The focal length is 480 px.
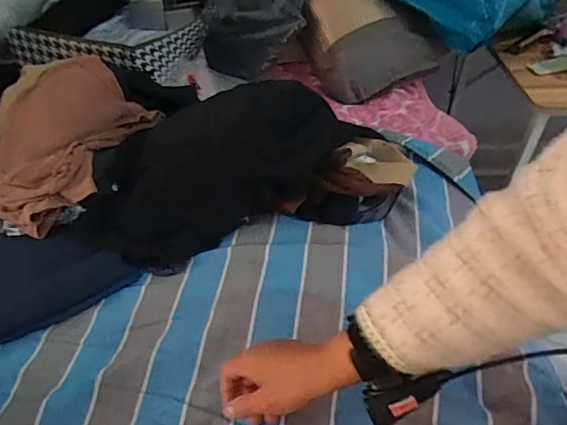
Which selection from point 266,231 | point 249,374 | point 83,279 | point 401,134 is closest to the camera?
point 249,374

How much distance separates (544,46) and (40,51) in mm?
1043

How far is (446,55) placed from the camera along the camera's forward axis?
0.946m

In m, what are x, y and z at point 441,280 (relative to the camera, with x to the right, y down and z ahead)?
(0.130, 0.057, 0.410)

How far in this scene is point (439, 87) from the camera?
1429 millimetres

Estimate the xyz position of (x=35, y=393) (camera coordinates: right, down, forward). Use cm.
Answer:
(-28.9, 21.1, 53.9)

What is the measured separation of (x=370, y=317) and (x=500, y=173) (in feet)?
4.166

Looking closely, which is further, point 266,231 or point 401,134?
point 401,134

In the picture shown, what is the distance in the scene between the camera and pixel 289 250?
67.7 cm

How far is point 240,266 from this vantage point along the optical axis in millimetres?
660

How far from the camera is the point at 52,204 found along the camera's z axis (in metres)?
0.635

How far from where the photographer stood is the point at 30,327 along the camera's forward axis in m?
0.595

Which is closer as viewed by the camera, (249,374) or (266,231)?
(249,374)

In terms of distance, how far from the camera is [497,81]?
1430 millimetres

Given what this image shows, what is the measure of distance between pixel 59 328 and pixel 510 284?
1.690 ft

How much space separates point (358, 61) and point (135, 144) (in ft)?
1.597

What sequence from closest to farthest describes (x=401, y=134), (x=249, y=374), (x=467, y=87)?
1. (x=249, y=374)
2. (x=401, y=134)
3. (x=467, y=87)

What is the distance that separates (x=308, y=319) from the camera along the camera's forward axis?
0.596 meters

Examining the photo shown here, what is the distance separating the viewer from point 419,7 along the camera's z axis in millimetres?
935

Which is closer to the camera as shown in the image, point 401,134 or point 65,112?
point 65,112

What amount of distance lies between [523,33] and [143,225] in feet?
3.121

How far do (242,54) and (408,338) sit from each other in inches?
29.60

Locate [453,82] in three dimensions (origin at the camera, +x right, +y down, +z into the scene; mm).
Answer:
(488, -375, 1426)
